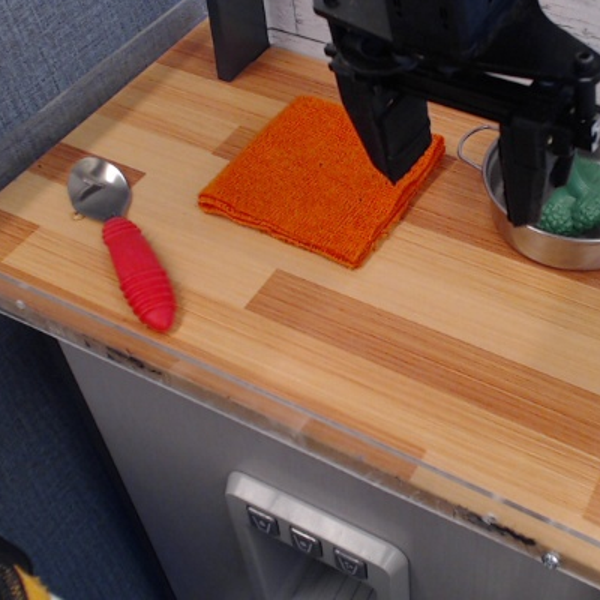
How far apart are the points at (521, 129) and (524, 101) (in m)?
0.014
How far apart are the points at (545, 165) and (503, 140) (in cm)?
1.5
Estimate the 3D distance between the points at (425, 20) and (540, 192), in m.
0.065
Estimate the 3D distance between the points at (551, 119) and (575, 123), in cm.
0.7
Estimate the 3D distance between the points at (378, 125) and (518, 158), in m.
0.056
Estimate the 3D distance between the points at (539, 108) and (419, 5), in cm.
4.6
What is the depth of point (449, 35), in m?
0.262
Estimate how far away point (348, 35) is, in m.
0.303
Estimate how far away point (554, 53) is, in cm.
26.1
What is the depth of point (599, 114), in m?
0.267
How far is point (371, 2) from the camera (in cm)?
29.4
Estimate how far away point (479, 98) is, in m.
0.284
